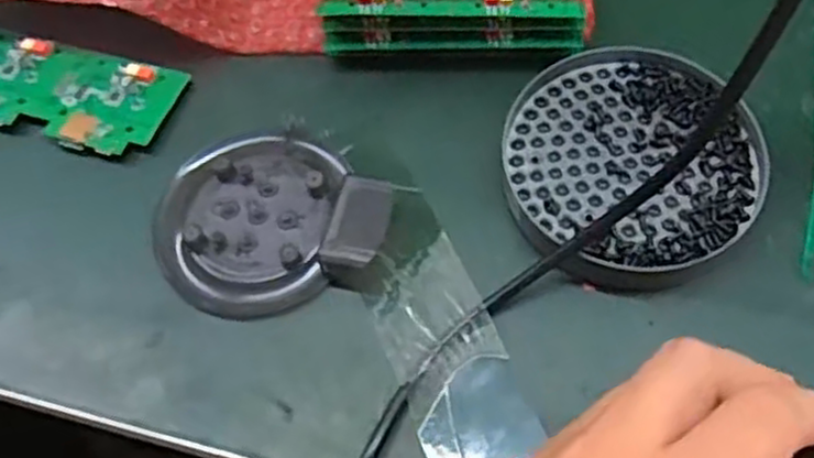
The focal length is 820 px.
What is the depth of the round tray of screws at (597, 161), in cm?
37.1
